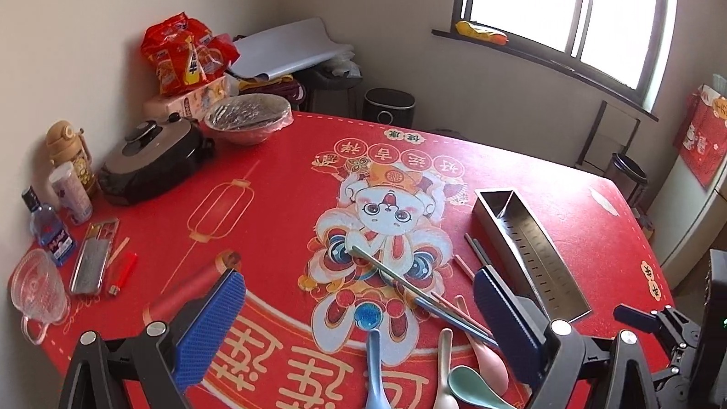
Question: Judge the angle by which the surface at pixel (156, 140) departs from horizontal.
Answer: 11 deg

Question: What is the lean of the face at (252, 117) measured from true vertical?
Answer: 89 deg

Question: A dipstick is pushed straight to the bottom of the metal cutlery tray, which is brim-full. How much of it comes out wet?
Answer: 3.9 centimeters

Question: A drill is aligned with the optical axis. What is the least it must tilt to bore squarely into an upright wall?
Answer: 42 deg

